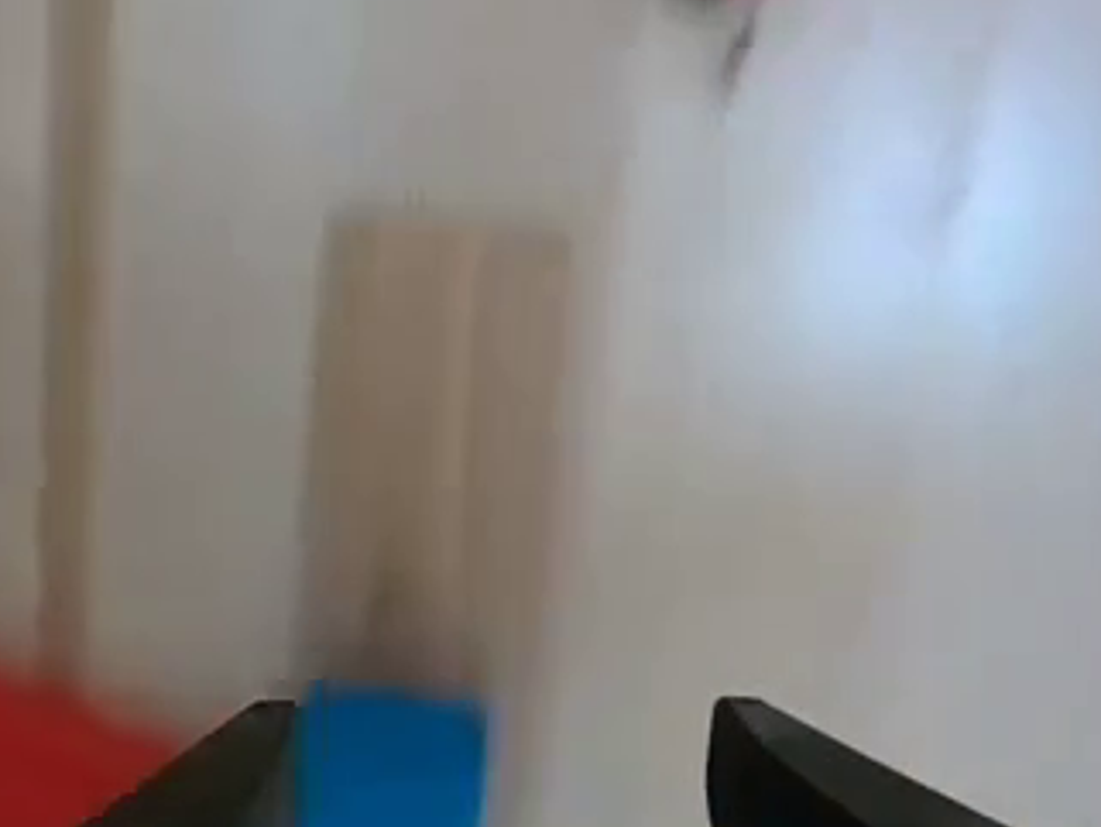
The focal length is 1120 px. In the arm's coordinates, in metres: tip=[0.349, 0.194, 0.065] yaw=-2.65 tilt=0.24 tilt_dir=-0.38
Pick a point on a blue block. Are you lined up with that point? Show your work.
Blue block: at (389, 746)
Spot straight below the gripper: (530, 612)
Gap right in the picture ~ -0.019 m
Gap up in the picture ~ -0.017 m
Picture right, in the arm's axes = (cos(yaw), sin(yaw)) = (cos(-2.65), sin(-2.65)) = (-0.882, -0.472)
Picture up, in the arm's axes = (-sin(yaw), cos(yaw)) = (0.472, -0.882)
Move = gap right * picture right + gap up * picture up = -0.019 * (-0.882, -0.472) + (-0.017) * (0.472, -0.882) = (0.009, 0.024) m
Goal = tip + move = (0.349, 0.194) + (0.009, 0.024) = (0.358, 0.218) m
Distance to move = sqrt(0.009**2 + 0.024**2) = 0.026 m
Lined up (within 0.02 m)? 0.026 >= 0.02, so no
